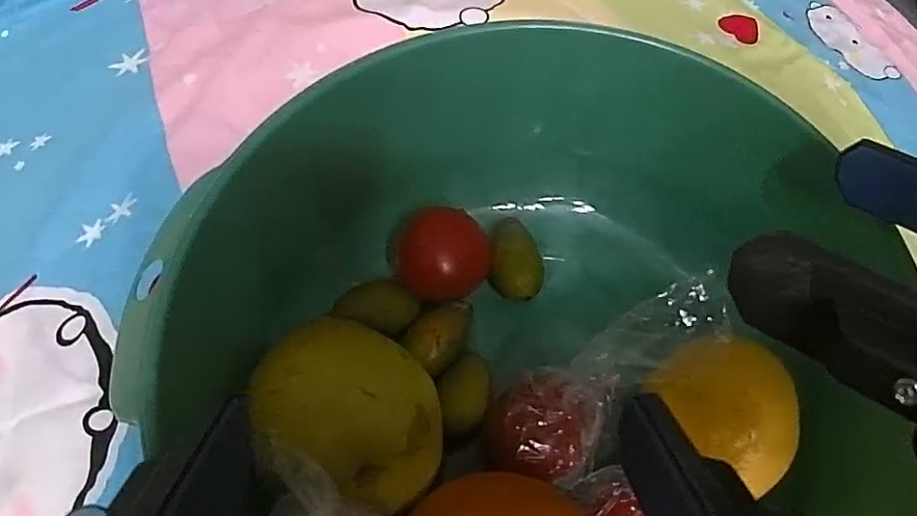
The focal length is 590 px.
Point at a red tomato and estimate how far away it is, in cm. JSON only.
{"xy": [442, 246], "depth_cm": 19.6}
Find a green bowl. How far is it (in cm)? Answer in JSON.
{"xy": [651, 158], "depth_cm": 20.0}
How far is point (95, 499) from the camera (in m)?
0.16
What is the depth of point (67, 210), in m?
0.22
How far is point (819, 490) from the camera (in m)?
0.14
